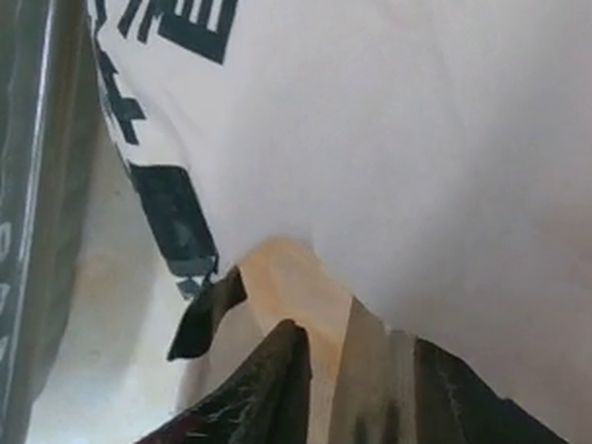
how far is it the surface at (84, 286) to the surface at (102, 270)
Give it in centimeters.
0.9 cm
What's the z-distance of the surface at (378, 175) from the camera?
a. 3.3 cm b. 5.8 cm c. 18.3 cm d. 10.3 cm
d.
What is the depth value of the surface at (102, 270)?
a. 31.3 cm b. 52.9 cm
a.
